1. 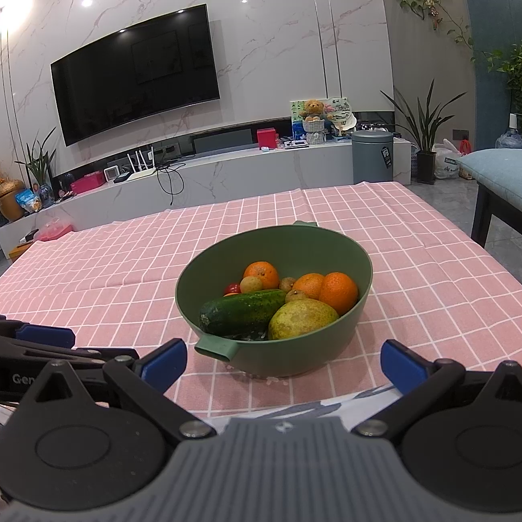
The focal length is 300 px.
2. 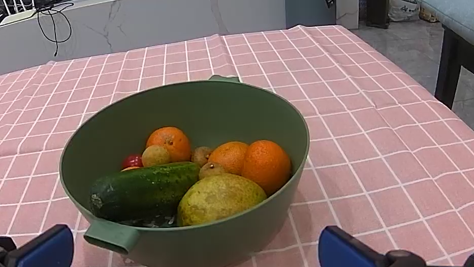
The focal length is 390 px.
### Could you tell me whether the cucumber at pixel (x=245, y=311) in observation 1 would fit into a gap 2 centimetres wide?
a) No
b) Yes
a

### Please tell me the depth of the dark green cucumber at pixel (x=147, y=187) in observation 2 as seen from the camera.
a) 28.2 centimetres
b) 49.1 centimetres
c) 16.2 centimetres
a

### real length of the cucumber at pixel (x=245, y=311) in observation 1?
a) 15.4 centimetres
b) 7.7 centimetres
b

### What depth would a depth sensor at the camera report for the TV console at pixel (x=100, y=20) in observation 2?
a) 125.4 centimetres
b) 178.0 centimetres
b

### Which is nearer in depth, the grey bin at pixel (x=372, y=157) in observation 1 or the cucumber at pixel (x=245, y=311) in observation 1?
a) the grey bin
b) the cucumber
b

